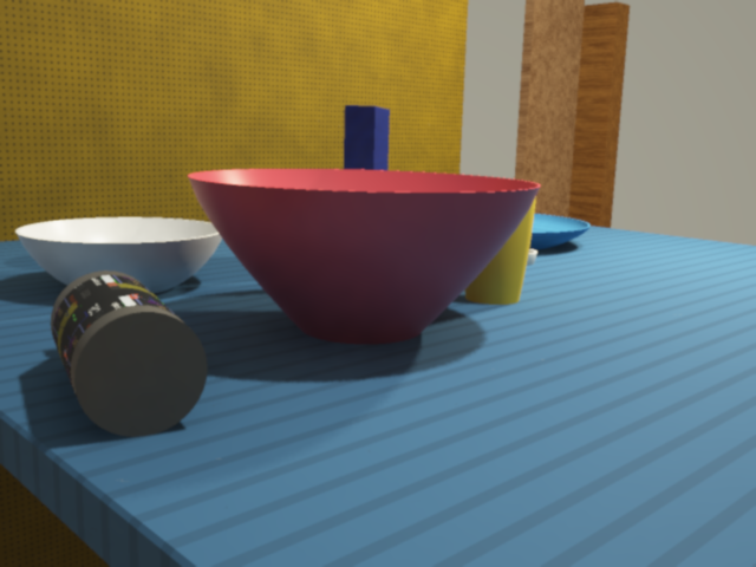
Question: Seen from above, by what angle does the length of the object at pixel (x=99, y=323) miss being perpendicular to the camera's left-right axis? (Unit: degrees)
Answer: 28

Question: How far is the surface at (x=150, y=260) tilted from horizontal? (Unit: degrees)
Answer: 59

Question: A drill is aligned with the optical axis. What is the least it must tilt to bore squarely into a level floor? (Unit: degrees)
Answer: 79

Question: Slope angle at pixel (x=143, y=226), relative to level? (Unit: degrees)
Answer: 66

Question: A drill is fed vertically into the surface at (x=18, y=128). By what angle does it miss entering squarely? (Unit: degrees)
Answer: 90

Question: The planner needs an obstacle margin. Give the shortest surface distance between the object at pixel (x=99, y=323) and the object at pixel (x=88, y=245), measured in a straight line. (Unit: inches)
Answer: 5

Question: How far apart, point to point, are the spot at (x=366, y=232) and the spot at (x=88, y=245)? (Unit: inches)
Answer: 11

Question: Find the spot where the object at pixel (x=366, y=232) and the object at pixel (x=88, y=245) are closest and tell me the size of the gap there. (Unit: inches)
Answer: 2

